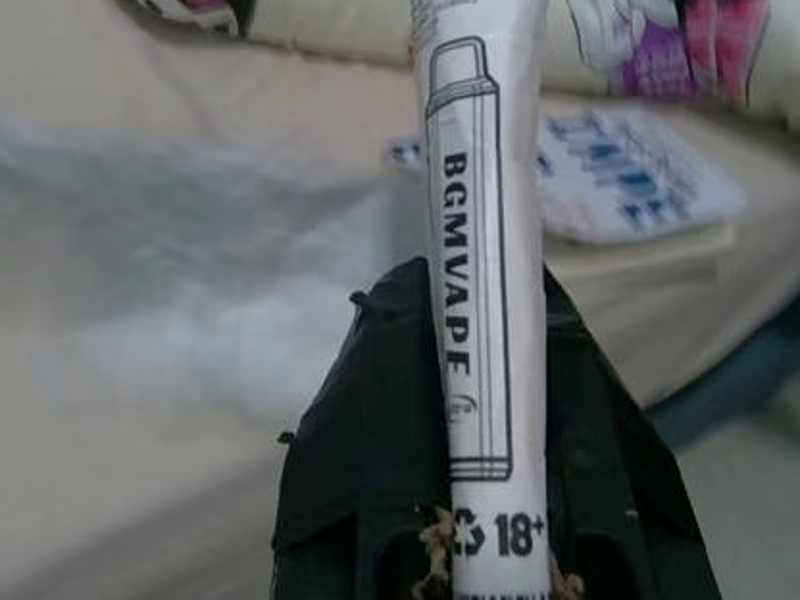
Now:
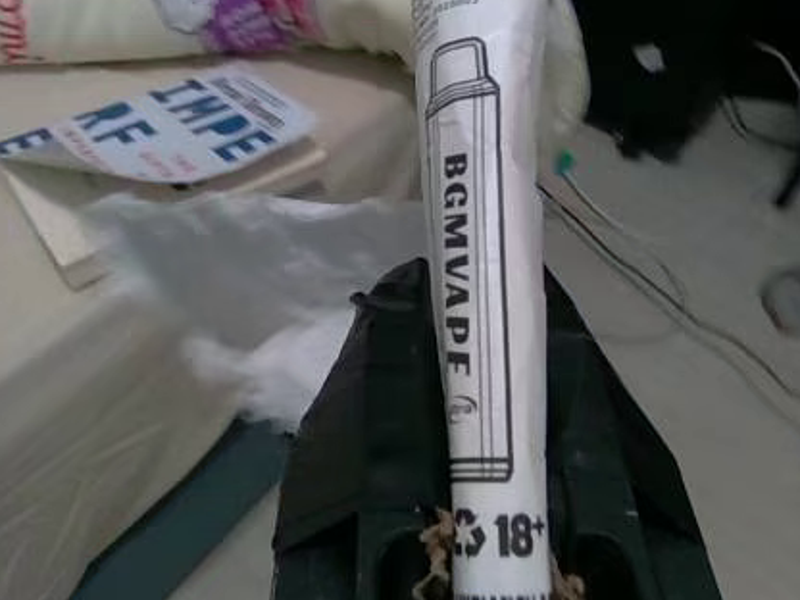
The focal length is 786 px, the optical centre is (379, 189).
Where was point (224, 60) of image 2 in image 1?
[623, 105]
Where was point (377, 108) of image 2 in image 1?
[788, 196]
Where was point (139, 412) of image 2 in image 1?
hidden
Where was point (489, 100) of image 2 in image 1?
moved
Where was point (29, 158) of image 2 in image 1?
hidden
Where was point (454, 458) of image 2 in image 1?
on the gripper
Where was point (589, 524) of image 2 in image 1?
on the gripper
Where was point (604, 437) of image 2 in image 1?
on the gripper
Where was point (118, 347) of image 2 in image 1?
hidden
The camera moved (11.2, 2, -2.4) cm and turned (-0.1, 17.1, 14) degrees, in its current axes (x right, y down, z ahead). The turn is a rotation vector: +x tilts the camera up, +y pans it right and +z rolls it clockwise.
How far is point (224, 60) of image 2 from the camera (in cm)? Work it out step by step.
Match in image 1: (623, 105)
Lens distortion: small
Without the rotation = (623, 105) rotated by (0.1, -17.1, -14) degrees = (357, 81)
Disparity in x = 357 - 224 = 133 px
Pixels from centre = 357 - 379 = -22 px
Depth = (focal length * move right - pixels from centre * move ahead) / disparity = (786 * 11.2 - (-22) * (-2.4)) / 133 = (8803.2 - 52.8) / 133 = 8750.4 / 133 = 65.8 cm
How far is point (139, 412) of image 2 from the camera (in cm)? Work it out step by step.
Match in image 1: hidden, so can't triangulate
Depth by eye ~ 51.9 cm
